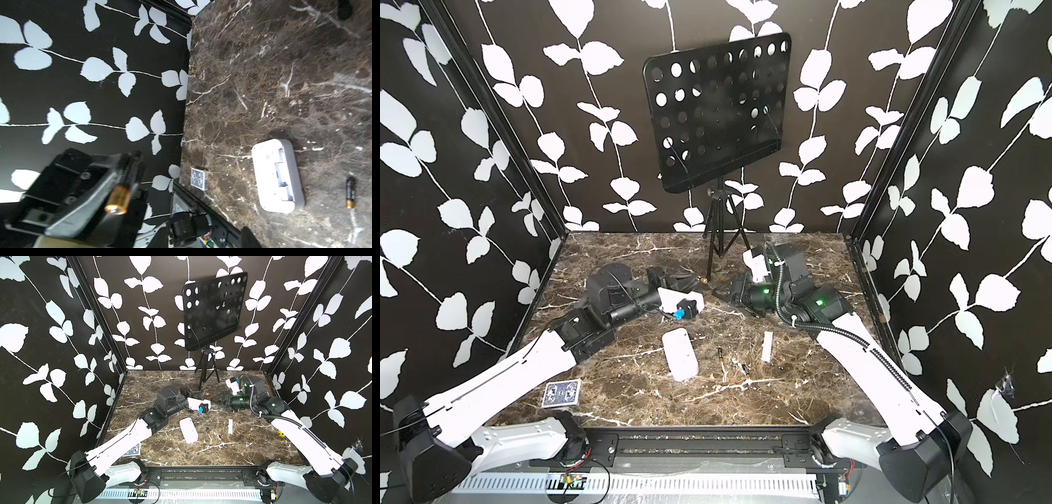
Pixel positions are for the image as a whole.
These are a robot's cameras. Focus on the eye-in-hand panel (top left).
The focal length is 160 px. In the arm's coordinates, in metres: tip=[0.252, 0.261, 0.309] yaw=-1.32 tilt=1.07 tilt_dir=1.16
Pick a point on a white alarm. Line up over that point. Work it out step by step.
White alarm: pixel (276, 176)
Spot straight below the gripper: (351, 187)
Offset right in the picture ≈ -0.104 m
Offset up in the picture ≈ 0.009 m
Picture right, in the arm's axes = (cos(yaw), sin(yaw)) = (cos(-1.32), sin(-1.32)) = (0.248, -0.969)
Picture up, in the arm's axes = (-sin(yaw), cos(yaw)) = (0.969, 0.248)
Move = offset right * picture right + offset up * picture up = -0.104 * (0.248, -0.969) + 0.009 * (0.969, 0.248) = (-0.017, 0.103) m
Target = tip + move = (0.252, 0.261) + (-0.017, 0.103) = (0.235, 0.364) m
Length of the move = sqrt((-0.017)^2 + 0.103^2) = 0.104 m
Lined up to begin with (within 0.02 m)? 0.104 >= 0.02, so no
